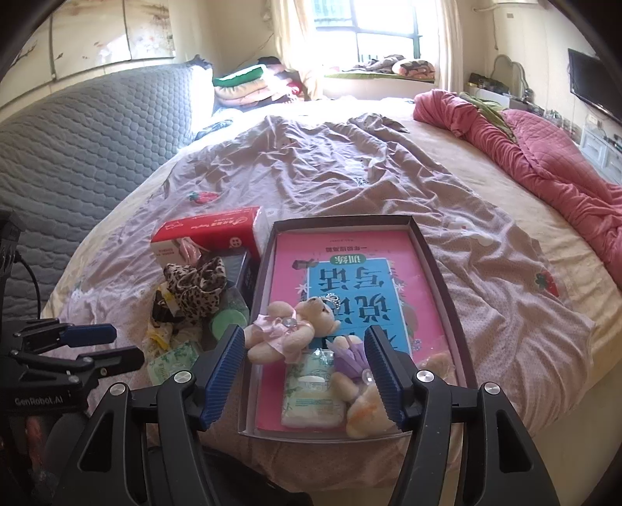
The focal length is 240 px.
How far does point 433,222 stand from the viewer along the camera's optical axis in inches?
15.16

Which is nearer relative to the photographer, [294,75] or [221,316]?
[221,316]

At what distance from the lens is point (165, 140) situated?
0.94 m

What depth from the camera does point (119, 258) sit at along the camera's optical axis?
41.4cm

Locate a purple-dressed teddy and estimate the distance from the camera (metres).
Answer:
(350, 368), 0.191 metres

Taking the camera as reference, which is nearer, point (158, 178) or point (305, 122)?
point (158, 178)

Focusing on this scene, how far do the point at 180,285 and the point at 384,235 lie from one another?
300 millimetres

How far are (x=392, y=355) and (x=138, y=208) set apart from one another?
0.77 m

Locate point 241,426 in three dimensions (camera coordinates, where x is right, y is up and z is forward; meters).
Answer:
(-0.058, -0.143, 0.175)

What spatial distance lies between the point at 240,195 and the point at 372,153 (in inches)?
15.22

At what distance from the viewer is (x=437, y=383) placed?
6.9 cm

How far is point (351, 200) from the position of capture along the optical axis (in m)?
0.42

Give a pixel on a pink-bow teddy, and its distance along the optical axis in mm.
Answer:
[285,331], 222 mm

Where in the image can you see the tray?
[439,268]

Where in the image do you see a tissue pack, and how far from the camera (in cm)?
(313,393), 19.4 cm

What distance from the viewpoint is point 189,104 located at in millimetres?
1115

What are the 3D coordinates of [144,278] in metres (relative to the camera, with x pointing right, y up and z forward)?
(-0.299, -0.022, 0.371)

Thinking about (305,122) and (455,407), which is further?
(305,122)

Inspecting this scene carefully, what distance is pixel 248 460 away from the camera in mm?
187

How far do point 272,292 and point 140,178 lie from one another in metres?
0.90

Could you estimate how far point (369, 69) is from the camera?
2.21 m
